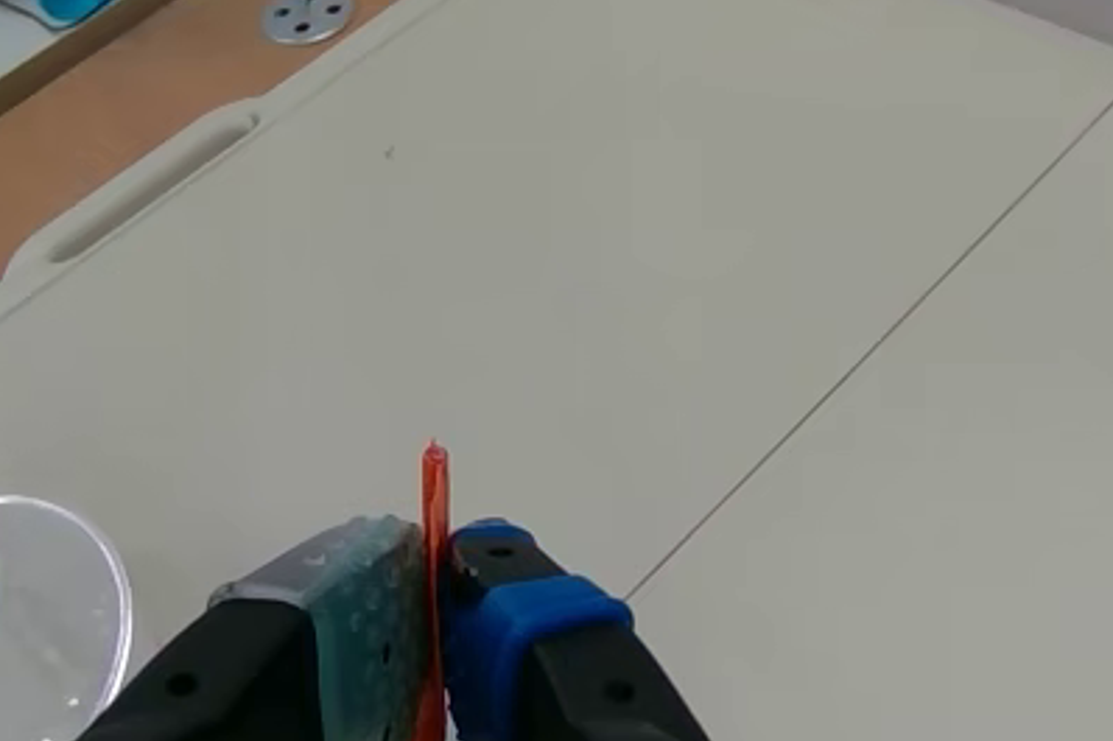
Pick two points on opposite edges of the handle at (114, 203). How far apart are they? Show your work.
Actual size ≈ 12.6 cm
Edges: (8, 277), (257, 106)
Size in pixels = sqrt((257 - 8)^2 + (277 - 106)^2) = 302 px
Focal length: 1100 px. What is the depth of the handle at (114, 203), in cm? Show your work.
Distance from the camera = focal length * actual size / size in pixels = 1100 * 12.6 / 302 = 45.9 cm
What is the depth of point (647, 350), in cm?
36.0
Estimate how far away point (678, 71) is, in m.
0.428
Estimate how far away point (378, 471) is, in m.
0.349
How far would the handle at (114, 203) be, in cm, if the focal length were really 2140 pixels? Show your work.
Distance from the camera = focal length * actual size / size in pixels = 2140 * 12.6 / 302 = 89.3 cm
